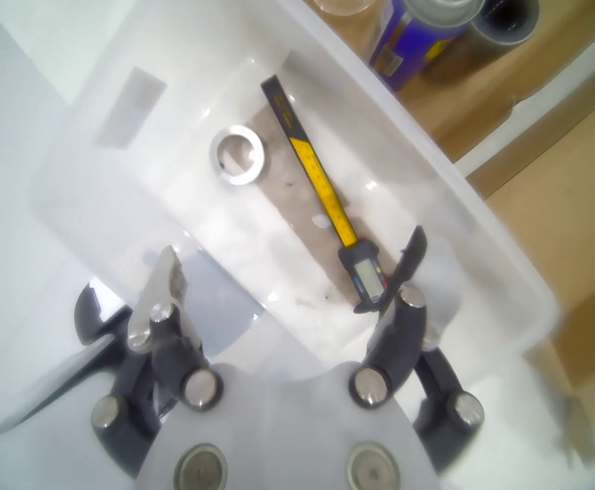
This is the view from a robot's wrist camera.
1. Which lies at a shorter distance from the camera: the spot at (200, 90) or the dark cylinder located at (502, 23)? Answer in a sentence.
It looks like the dark cylinder located at (502, 23) is nearer.
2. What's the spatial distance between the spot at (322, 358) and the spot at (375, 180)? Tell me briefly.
Somewhere around 0.203 m.
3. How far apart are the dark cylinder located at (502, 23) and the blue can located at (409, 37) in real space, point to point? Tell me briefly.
Approximately 0.064 m.
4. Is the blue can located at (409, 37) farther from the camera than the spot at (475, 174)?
No.
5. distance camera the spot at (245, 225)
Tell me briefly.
About 0.225 m from the camera.
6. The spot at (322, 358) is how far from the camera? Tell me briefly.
0.254 m.
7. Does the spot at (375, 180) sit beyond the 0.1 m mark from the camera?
Yes.
